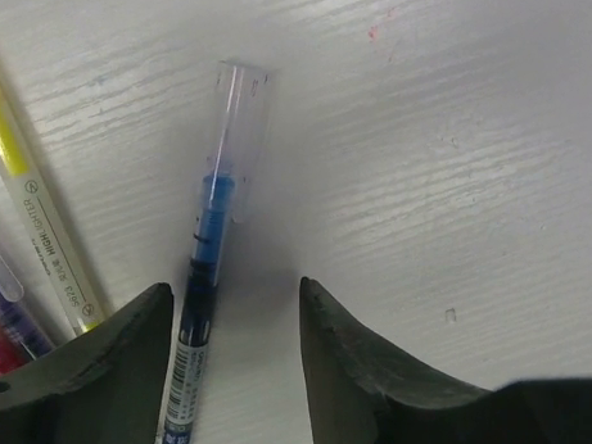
distance the yellow highlighter at pixel [8, 153] to the blue pen at pixel [202, 289] (cm): 6.7
the spot at [523, 32] depth beyond the spot at [444, 386] (cm): 6.8
the blue pen at pixel [202, 289] camera range (cm): 14.9
the spot at [108, 67] z distance from camera (cm): 13.4
the yellow highlighter at pixel [8, 153] camera distance (cm): 13.5
the spot at [58, 235] depth estimate (cm): 14.5
